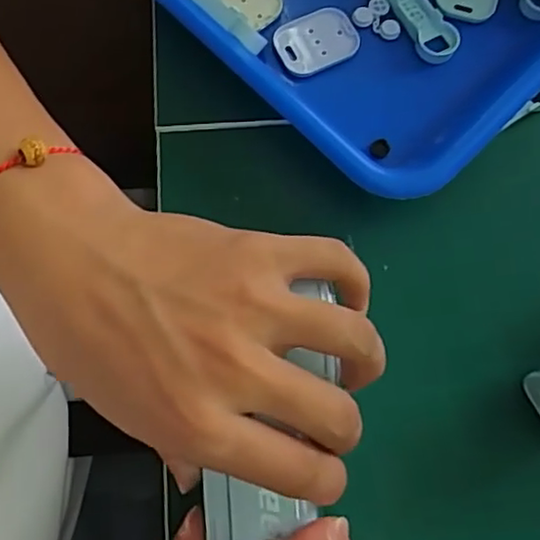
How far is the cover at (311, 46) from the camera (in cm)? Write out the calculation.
Edges: (279, 58), (353, 25)
True span ≈ 4.0 cm
Span in pixels = √((353 - 279)² + (58 - 25)²) = 81 px
Focal length ≈ 630 px
Depth = focal length · true span / span in pixels = 630 · 4.0 / 81 = 31.1 cm
